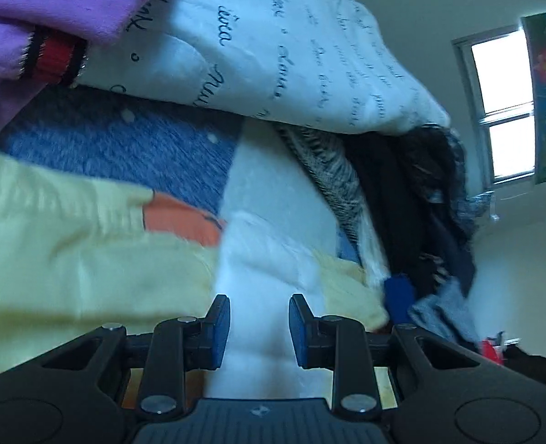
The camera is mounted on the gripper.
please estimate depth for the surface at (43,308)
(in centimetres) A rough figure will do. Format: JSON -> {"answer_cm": 10}
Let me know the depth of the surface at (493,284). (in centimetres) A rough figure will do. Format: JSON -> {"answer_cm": 214}
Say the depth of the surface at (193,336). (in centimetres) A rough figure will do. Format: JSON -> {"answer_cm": 10}
